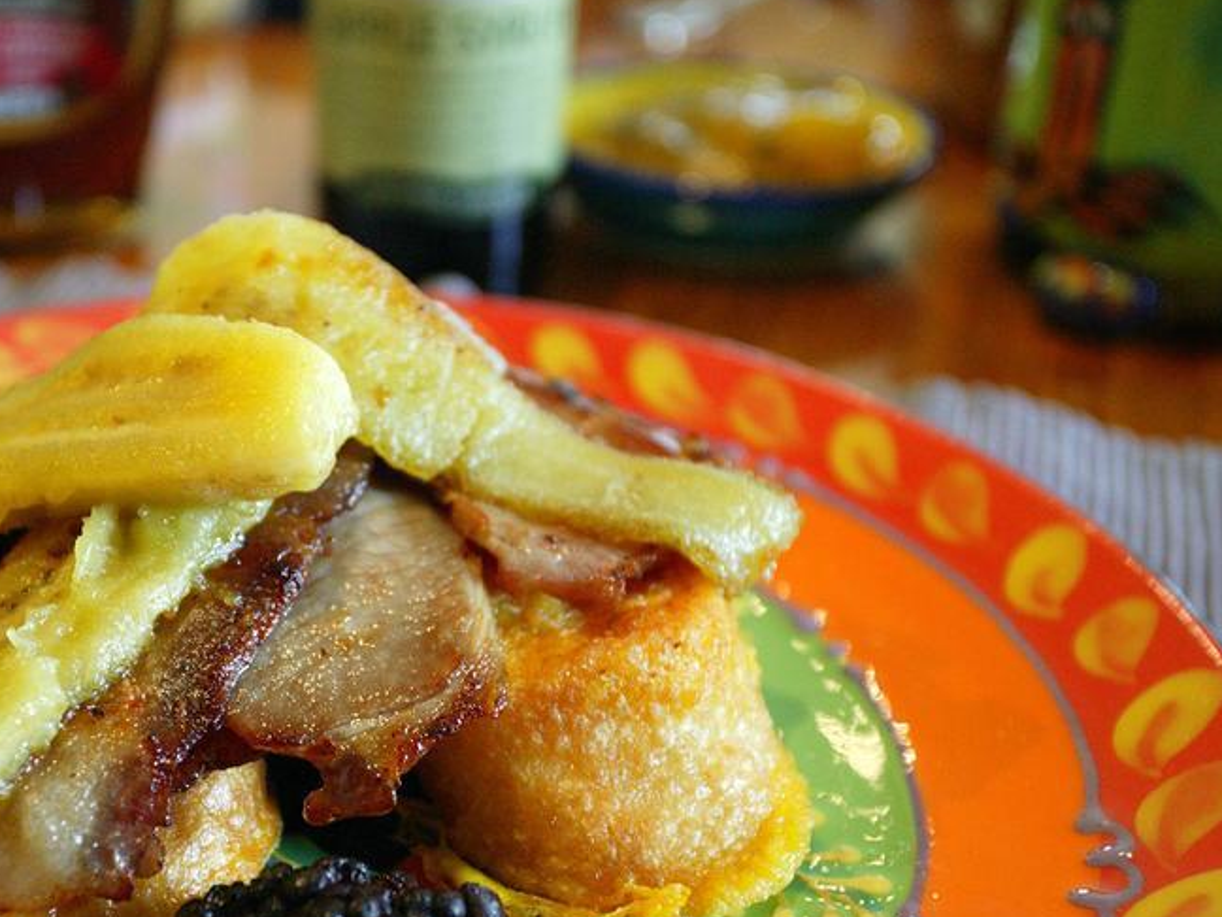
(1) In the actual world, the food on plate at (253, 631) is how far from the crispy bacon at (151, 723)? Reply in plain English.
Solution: Between the food on plate at (253, 631) and the crispy bacon at (151, 723), the distance is 0.020 meters.
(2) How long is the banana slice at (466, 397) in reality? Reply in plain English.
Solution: At its longest, the banana slice at (466, 397) measures roughly 0.096 meters.
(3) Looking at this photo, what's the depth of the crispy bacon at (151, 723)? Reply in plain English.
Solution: From the lens, the crispy bacon at (151, 723) is about 0.338 meters away.
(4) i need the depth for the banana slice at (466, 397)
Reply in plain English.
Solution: As far as I can tell, the banana slice at (466, 397) is 0.377 meters from the camera.
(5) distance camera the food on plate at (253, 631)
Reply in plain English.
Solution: From where the picture was taken, the food on plate at (253, 631) is about 0.348 meters away.
